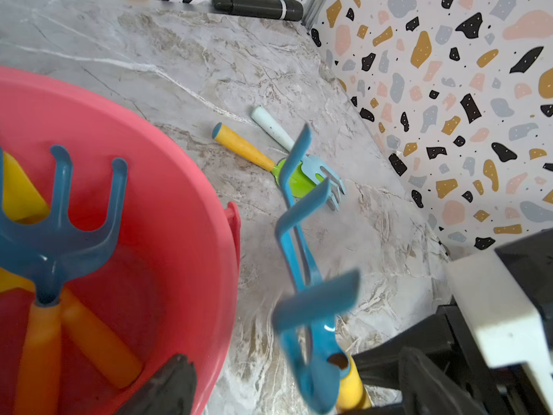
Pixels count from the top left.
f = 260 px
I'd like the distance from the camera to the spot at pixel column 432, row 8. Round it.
20 inches or so.
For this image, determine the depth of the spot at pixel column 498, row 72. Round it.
It's 18 inches away.
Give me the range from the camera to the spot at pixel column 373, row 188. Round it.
The spot at pixel column 373, row 188 sits about 21 inches away.
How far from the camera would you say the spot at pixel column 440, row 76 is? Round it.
Somewhere near 21 inches.
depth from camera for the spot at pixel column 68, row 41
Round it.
It's about 14 inches away.
